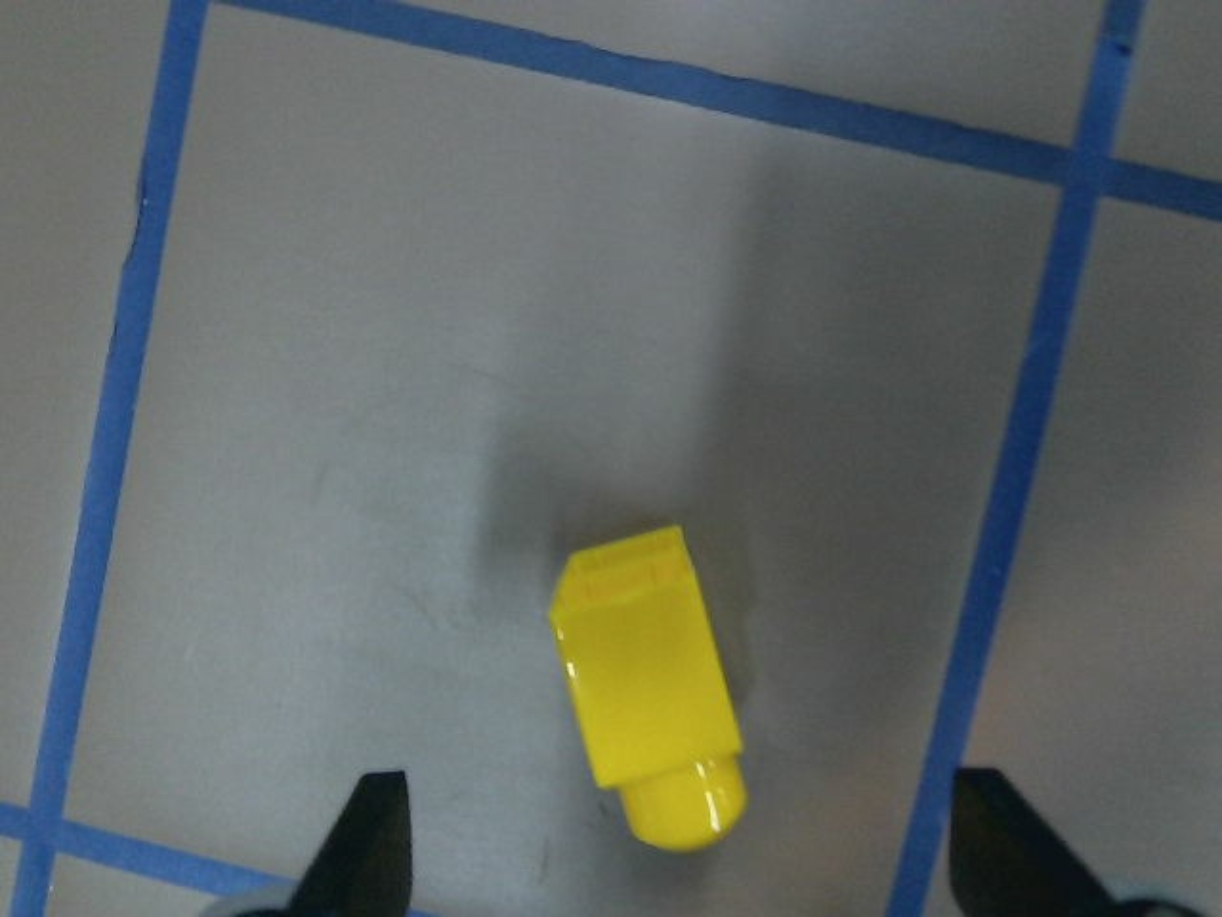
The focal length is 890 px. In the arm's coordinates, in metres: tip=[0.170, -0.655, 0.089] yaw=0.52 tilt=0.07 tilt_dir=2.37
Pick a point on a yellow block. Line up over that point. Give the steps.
Yellow block: at (631, 619)
Where the gripper would land: (679, 736)
Error right in the picture ≈ -0.009 m
Error up in the picture ≈ 0.024 m
Picture right, in the arm's axes = (cos(yaw), sin(yaw)) = (cos(0.52), sin(0.52)) = (0.868, 0.497)
Picture up, in the arm's axes = (-sin(yaw), cos(yaw)) = (-0.497, 0.868)
Move = error right × picture right + error up × picture up = -0.009 × (0.868, 0.497) + 0.024 × (-0.497, 0.868) = (-0.020, 0.016) m
New position = tip + move = (0.170, -0.655) + (-0.020, 0.016) = (0.150, -0.639) m
Distance to move = √((-0.020)² + 0.016²) = 0.026 m
Lined up before moving (within 0.02 m)? 0.026 ≥ 0.02, so no
